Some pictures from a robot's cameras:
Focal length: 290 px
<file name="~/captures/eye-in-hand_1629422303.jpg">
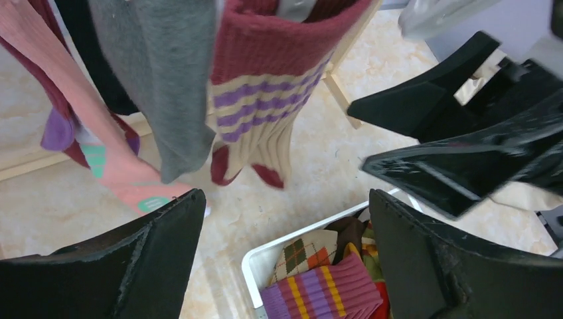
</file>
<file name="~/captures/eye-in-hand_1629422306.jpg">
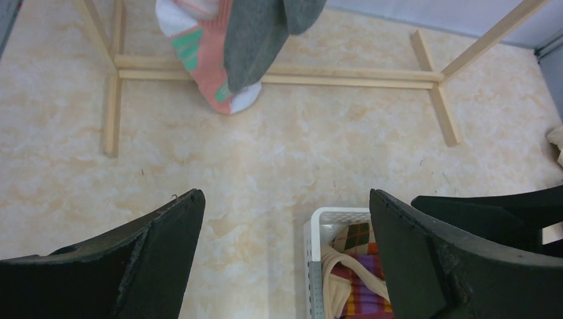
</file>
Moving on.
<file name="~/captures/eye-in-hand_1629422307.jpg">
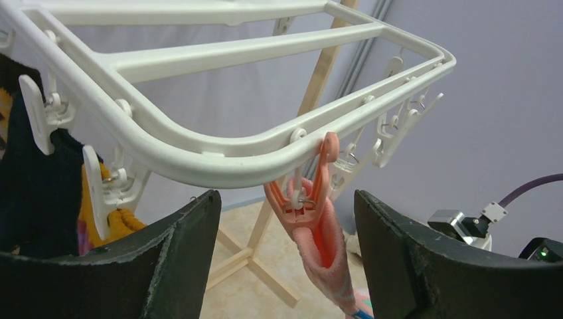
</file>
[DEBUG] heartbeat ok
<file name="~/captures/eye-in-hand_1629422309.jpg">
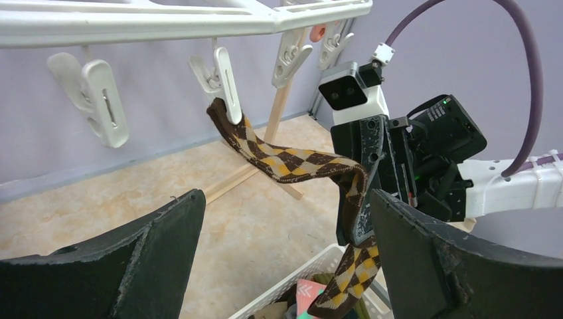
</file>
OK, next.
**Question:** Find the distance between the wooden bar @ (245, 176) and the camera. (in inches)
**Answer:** 27.9

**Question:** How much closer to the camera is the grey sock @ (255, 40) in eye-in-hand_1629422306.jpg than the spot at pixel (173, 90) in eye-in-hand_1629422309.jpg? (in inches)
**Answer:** 14.9

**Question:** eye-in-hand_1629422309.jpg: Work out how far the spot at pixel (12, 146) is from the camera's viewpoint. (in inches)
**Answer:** 19.8

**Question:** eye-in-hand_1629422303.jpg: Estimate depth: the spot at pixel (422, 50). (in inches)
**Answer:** 29.8

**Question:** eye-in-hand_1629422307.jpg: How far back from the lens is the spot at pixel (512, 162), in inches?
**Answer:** 25.9

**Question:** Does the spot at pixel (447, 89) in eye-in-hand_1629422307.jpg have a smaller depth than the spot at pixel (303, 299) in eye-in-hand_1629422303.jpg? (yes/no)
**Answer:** No

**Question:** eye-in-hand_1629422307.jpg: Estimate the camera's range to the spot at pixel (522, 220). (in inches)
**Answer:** 25.8

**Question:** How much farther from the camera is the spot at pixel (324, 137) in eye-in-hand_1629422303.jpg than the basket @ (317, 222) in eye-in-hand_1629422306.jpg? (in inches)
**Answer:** 8.2

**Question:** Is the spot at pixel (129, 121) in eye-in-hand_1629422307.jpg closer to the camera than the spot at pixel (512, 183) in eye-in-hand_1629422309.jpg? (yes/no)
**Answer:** Yes

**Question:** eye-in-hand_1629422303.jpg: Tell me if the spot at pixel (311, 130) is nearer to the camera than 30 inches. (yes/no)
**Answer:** Yes

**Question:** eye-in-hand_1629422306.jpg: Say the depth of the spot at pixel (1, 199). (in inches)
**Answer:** 13.8

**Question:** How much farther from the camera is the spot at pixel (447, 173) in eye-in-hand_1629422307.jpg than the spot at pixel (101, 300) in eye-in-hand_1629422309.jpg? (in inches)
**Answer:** 26.7

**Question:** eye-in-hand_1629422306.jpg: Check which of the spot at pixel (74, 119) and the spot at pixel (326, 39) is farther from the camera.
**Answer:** spot at pixel (326, 39)

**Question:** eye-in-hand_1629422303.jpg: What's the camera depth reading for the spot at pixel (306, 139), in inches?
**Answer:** 21.5

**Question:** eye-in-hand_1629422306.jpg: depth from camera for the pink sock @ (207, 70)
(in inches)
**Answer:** 14.5

